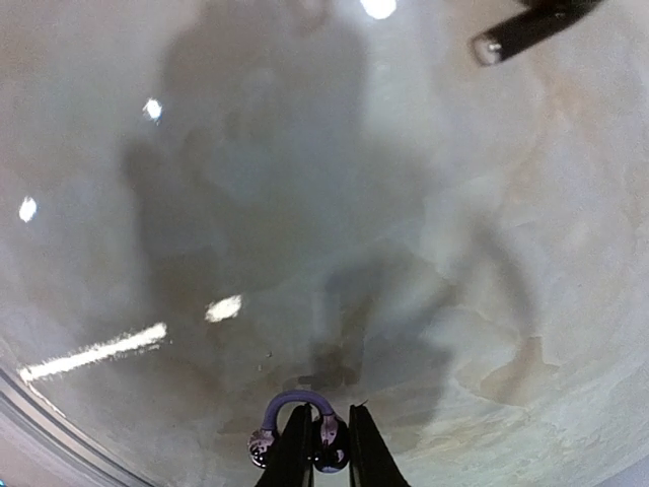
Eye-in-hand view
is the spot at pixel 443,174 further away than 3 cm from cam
yes
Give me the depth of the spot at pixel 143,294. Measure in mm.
Looks like 79 mm.
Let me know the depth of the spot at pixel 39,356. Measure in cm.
About 9.5 cm.
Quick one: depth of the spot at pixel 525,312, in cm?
Close to 8.5 cm.
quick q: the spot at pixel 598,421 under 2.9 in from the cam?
no
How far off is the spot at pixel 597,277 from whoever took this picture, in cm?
Maybe 8.0 cm.
